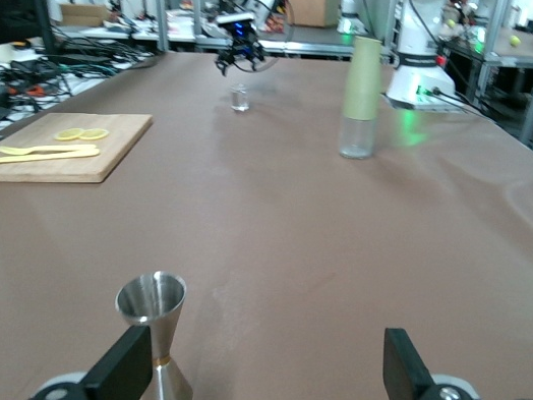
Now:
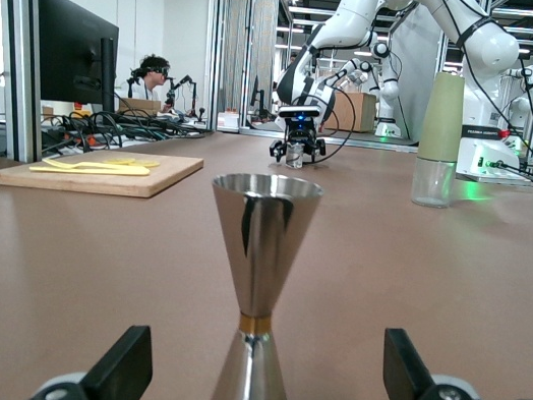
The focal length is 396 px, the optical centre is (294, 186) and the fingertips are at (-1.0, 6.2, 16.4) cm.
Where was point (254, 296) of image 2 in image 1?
[156, 348]
